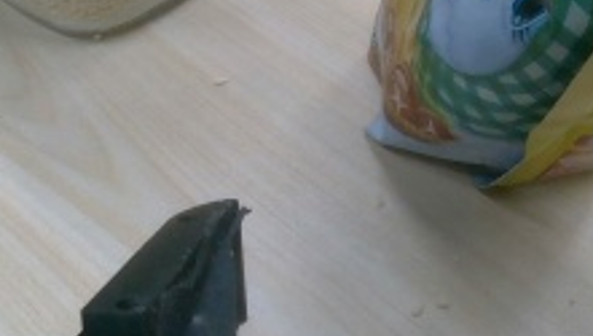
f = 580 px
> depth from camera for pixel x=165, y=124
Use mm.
187
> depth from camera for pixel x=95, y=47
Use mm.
210
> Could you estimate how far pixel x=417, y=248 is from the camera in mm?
156
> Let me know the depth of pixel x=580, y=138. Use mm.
127
